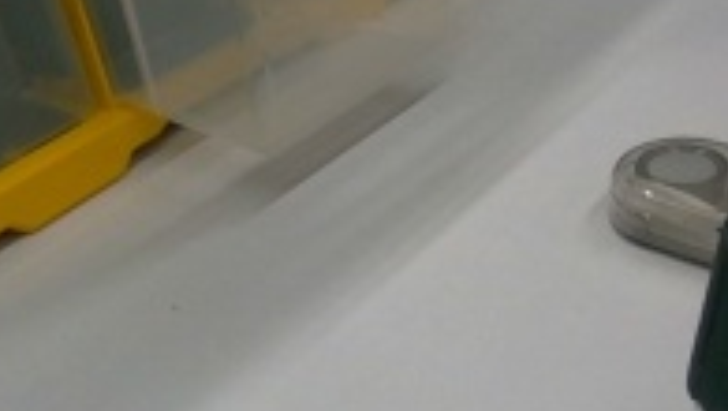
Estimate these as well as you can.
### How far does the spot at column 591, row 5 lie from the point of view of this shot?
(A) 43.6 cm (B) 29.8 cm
(A)

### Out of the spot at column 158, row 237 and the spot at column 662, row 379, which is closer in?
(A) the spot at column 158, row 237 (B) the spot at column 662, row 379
(B)

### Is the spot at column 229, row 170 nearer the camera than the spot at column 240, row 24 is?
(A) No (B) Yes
(A)

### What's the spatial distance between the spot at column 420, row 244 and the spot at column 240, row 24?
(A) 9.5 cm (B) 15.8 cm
(A)

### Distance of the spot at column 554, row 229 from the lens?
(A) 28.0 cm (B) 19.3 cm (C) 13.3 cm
(A)

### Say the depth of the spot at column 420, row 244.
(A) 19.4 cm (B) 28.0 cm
(B)

